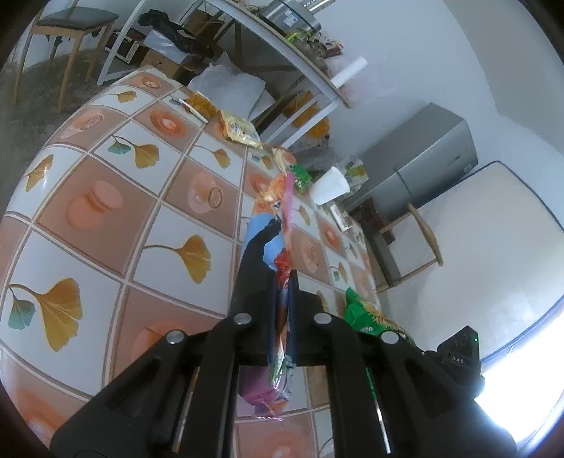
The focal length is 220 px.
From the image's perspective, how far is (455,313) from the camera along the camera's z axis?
3.302 ft

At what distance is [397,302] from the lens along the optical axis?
1379 millimetres

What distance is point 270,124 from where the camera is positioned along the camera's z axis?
1563mm

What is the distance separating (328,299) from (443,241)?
158.8 cm

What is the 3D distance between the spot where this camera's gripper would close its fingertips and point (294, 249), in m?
0.204

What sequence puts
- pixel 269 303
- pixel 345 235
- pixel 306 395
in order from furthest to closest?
1. pixel 345 235
2. pixel 306 395
3. pixel 269 303

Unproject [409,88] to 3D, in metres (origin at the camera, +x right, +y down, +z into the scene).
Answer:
(1.299, -1.407, 1.628)

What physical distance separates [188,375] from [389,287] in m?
1.065

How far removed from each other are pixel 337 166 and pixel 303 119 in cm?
47.3

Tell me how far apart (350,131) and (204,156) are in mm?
2116

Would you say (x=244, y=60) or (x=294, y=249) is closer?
(x=294, y=249)

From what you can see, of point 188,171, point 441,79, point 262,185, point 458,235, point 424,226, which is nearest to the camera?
point 188,171

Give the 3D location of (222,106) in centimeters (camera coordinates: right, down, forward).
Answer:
(-38.9, -74.6, 119.3)

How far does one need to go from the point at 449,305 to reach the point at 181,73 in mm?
2170

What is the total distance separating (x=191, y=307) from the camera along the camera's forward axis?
0.531 ft

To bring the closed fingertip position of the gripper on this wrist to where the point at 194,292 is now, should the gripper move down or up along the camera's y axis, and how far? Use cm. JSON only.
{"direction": "down", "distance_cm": 2.5}

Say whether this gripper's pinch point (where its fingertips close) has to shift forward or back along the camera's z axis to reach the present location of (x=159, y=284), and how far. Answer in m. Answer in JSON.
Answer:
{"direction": "forward", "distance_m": 0.020}

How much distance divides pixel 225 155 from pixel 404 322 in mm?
1542

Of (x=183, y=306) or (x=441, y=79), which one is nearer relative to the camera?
(x=183, y=306)

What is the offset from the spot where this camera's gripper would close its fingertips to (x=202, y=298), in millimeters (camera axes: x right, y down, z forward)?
(-72, 31, 44)

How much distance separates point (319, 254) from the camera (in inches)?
15.27

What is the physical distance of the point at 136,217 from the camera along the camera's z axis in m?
0.164

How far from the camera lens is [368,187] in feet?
6.080

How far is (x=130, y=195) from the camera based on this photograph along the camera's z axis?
6.60 inches

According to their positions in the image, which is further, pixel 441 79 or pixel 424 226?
pixel 441 79

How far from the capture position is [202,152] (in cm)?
29.6

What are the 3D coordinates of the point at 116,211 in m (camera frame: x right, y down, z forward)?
(-0.146, -0.011, 0.148)
